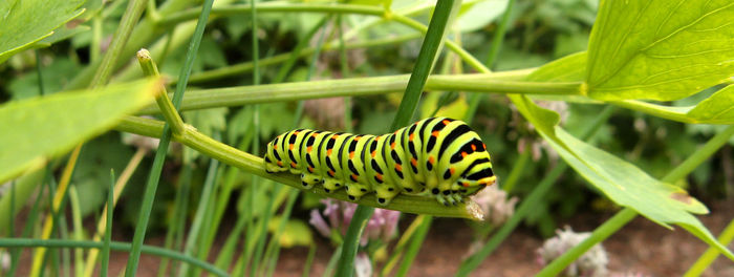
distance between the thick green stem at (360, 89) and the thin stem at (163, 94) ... 4.6 cm.
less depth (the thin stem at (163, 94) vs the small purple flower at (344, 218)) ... The thin stem.
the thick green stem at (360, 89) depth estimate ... 16.3 cm.
